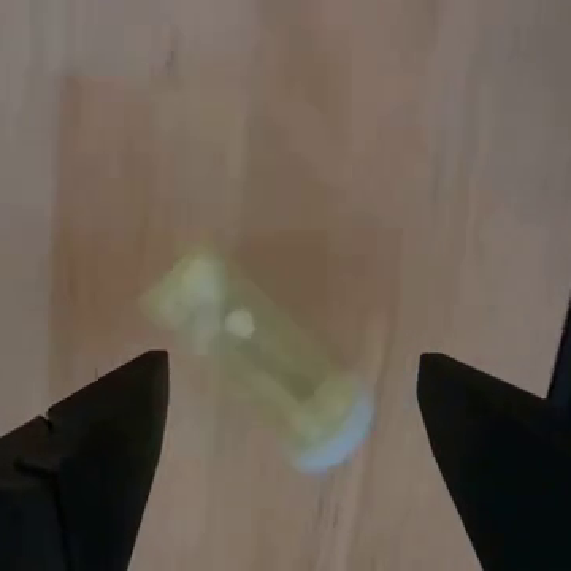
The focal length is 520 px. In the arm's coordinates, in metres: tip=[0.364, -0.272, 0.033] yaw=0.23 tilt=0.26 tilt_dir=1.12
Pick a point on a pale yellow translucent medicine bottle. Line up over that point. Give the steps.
Pale yellow translucent medicine bottle: pixel (206, 303)
Going straight down, the gripper lands at: (267, 336)
Error right in the picture ≈ -0.017 m
Error up in the picture ≈ 0.010 m
Picture right, in the arm's axes = (cos(yaw), sin(yaw)) = (cos(0.23), sin(0.23)) = (0.974, 0.228)
Picture up, in the arm's axes = (-sin(yaw), cos(yaw)) = (-0.228, 0.974)
Move = error right × picture right + error up × picture up = -0.017 × (0.974, 0.228) + 0.010 × (-0.228, 0.974) = (-0.019, 0.006) m
Goal = tip + move = (0.364, -0.272) + (-0.019, 0.006) = (0.345, -0.266) m
Distance to move = √((-0.019)² + 0.006²) = 0.01992 m
Lined up to begin with (within 0.02 m)? 0.01992 < 0.02, so yes
